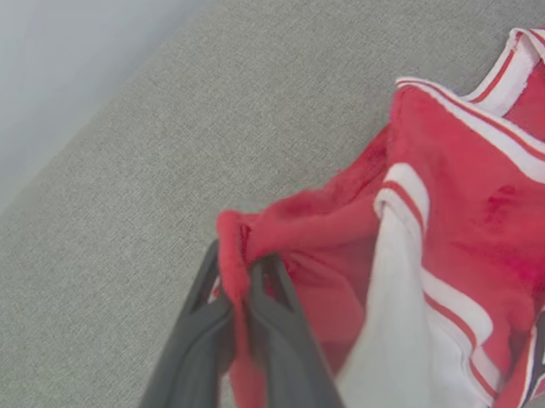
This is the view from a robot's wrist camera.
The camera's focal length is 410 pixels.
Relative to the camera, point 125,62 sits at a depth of 0.548 m.
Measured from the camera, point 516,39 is 0.283 m away.
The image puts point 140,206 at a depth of 0.317 m.
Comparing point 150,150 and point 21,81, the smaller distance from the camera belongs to point 150,150.
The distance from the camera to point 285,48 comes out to 0.337 m.
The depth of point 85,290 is 0.303 m.
